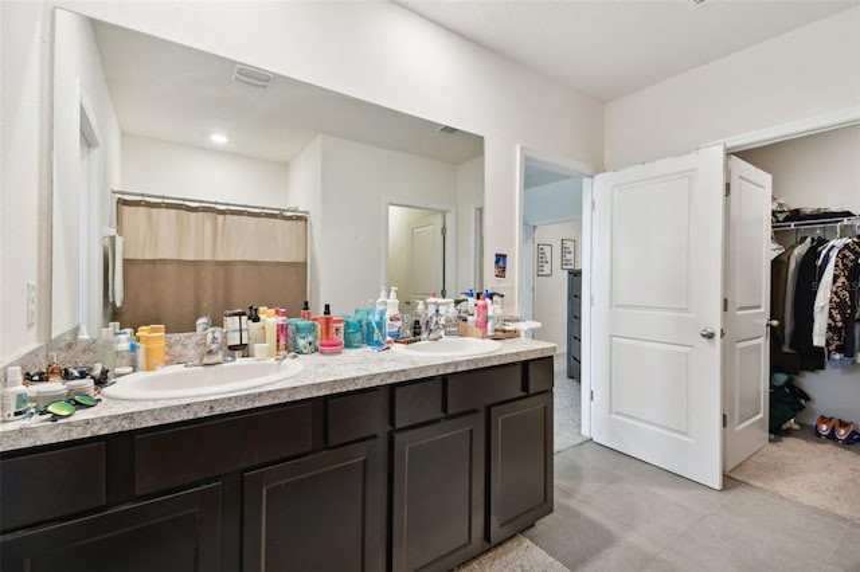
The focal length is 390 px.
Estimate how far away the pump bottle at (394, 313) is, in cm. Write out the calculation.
Edges: (392, 286), (394, 340)
Actual span: about 25.8 cm
Span in pixels = sqrt((394 - 392)^2 + (340 - 286)^2) = 54 px
Depth = focal length * actual span / span in pixels = 390 * 25.8 / 54 = 186.3 cm
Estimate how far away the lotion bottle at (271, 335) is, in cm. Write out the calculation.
Edges: (267, 308), (274, 357)
Actual span: about 19.6 cm
Span in pixels = sqrt((274 - 267)^2 + (357 - 308)^2) = 49 px
Depth = focal length * actual span / span in pixels = 390 * 19.6 / 49 = 156.0 cm
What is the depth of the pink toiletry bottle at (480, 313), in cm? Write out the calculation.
Edges: (482, 292), (480, 330)
Actual span: about 20.5 cm
Span in pixels = sqrt((482 - 480)^2 + (330 - 292)^2) = 38 px
Depth = focal length * actual span / span in pixels = 390 * 20.5 / 38 = 210.4 cm
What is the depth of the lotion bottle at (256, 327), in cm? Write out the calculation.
Edges: (251, 305), (253, 350)
Actual span: about 17.5 cm
Span in pixels = sqrt((253 - 251)^2 + (350 - 305)^2) = 45 px
Depth = focal length * actual span / span in pixels = 390 * 17.5 / 45 = 151.7 cm
